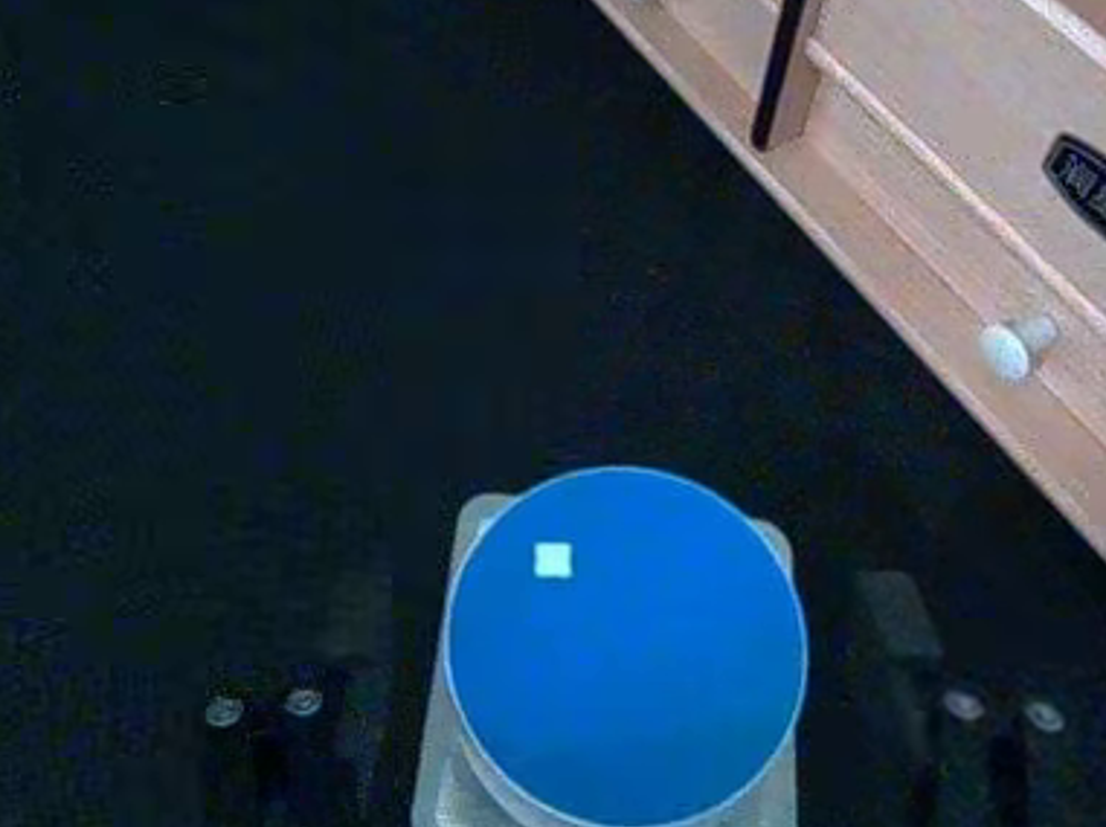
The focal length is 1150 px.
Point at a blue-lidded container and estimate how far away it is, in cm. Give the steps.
Pixel: (622, 645)
Edge pixels: (436, 668), (808, 668)
Span in pixels = 808 - 436 = 372 px
Actual span ≈ 5.4 cm
Distance = focal length × actual span / span in pixels = 1150 × 5.4 / 372 = 16.7 cm
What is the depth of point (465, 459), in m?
0.24
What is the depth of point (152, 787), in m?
0.20
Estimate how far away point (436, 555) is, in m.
0.23
